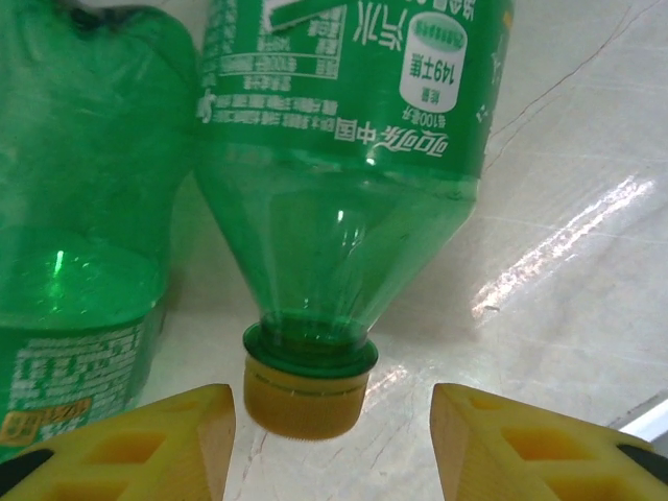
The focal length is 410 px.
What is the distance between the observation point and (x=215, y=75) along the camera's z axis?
7.0cm

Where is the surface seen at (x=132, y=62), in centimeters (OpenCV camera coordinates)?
(-3.8, -3.7, 7.8)

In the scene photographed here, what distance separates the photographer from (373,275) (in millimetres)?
78

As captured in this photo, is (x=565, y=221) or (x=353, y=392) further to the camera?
(x=565, y=221)

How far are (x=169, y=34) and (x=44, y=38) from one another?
0.072ft

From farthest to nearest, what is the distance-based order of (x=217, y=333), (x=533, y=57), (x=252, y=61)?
(x=217, y=333)
(x=533, y=57)
(x=252, y=61)

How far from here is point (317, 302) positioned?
8.1cm

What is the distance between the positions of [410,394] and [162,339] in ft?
0.279

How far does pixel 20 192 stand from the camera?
7.7 centimetres

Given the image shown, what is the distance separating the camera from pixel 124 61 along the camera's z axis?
78 millimetres

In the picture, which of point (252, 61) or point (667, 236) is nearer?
point (252, 61)

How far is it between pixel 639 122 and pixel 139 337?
0.478 feet

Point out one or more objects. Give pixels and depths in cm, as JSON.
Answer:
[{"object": "green bottle", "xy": [338, 208], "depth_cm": 6.9}]

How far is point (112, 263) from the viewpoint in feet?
0.300

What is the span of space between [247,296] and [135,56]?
7.6 centimetres

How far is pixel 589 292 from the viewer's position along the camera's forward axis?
4.72 inches

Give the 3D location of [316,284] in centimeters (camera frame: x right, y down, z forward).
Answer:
(-0.2, 0.6, 7.8)

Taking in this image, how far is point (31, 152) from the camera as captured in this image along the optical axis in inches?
3.00
